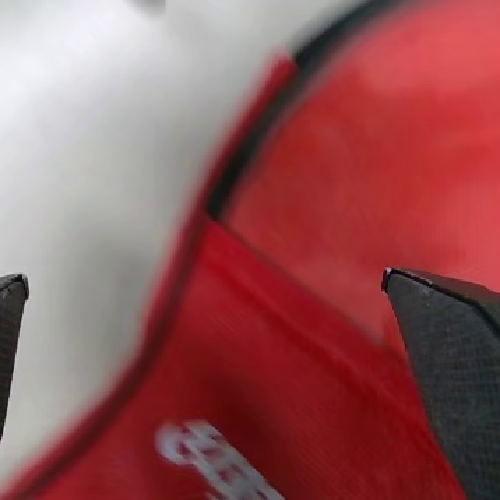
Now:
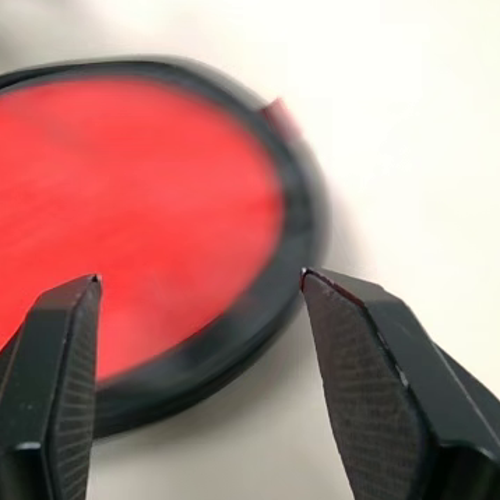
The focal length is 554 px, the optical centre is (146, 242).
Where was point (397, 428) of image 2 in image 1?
on the gripper
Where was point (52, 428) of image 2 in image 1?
on the gripper
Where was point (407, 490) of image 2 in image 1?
on the gripper
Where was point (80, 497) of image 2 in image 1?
on the gripper
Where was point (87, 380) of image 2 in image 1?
on the gripper
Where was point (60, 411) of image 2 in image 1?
on the gripper
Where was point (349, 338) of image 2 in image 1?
on the gripper
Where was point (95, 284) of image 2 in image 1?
on the gripper
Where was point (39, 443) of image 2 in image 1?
on the gripper
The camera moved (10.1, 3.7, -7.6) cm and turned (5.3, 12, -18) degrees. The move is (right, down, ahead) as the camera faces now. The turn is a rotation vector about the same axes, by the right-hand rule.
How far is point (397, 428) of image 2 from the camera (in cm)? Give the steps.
Same point in image 1: it moves with the camera, so can't triangulate
Depth by eye ≈ 6.6 cm
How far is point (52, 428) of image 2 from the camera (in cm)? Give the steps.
Same point in image 1: it moves with the camera, so can't triangulate
Depth by eye ≈ 6.2 cm
